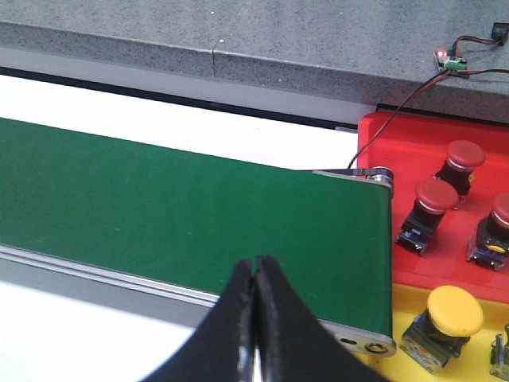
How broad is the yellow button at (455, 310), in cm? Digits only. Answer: 3.6
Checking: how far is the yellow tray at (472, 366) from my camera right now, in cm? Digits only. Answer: 32.7
